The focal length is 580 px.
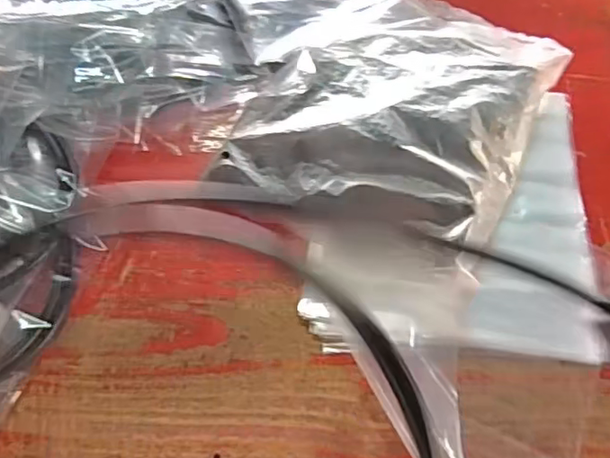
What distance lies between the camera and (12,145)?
0.511 meters

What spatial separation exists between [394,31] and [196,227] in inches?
12.20

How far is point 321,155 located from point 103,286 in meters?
0.229

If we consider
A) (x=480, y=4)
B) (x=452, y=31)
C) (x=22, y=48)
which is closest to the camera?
(x=22, y=48)

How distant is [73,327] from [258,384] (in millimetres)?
164

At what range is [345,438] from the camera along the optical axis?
48.2 centimetres

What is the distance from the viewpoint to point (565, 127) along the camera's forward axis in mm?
615

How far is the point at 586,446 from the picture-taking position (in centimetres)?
48.7

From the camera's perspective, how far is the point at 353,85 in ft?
1.886

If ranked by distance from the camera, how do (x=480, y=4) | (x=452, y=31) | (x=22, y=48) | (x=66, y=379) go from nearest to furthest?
(x=66, y=379)
(x=22, y=48)
(x=452, y=31)
(x=480, y=4)

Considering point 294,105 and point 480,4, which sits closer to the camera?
point 294,105

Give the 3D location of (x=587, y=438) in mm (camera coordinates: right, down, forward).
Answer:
(234, 170, 489)

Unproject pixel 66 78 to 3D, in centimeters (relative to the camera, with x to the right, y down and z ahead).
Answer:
(-23.4, -14.9, 55.9)

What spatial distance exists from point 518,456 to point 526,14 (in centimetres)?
53.8

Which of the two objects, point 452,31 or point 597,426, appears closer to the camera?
point 597,426

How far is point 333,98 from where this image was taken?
22.42 inches

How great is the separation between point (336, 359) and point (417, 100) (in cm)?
25.6

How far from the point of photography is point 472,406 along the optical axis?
497mm

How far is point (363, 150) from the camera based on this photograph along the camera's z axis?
534 mm

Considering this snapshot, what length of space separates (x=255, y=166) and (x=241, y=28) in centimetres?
17.1

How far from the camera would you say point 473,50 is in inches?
23.88

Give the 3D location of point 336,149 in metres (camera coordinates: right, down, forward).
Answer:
(0.029, -0.077, 0.539)

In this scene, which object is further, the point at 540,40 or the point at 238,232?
the point at 540,40
